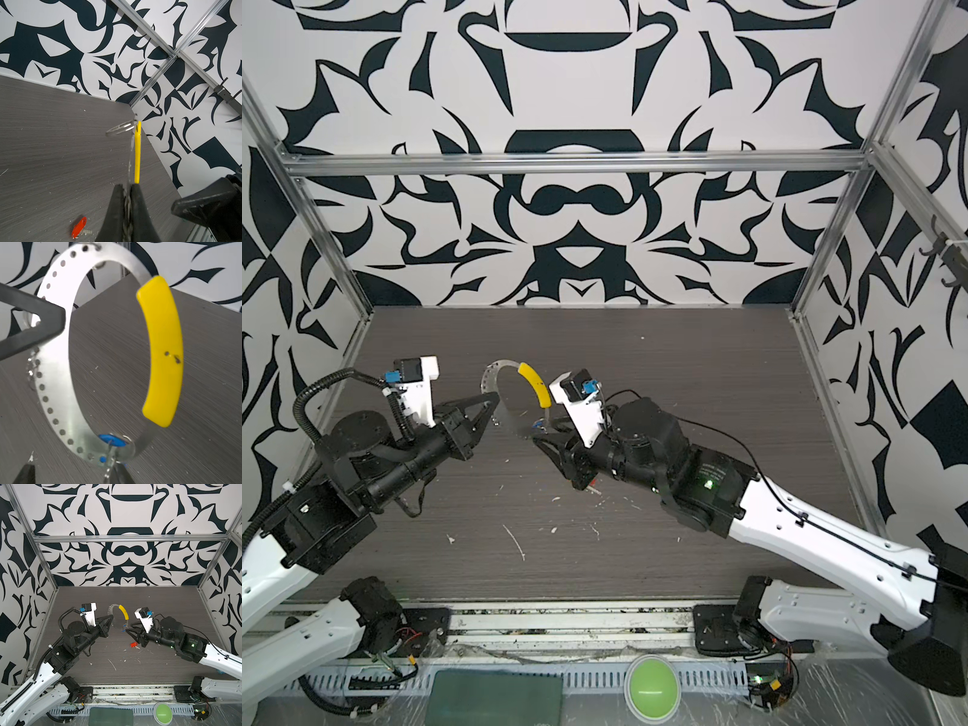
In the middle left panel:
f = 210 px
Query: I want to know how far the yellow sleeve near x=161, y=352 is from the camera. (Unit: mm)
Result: Maybe 131 mm.
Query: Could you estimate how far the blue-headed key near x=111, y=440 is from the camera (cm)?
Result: Around 14.3 cm.
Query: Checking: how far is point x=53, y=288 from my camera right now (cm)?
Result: The depth is 12.8 cm.
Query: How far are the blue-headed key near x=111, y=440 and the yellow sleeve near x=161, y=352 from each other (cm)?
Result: About 6.2 cm, straight-line.
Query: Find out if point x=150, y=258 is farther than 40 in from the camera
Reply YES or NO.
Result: NO
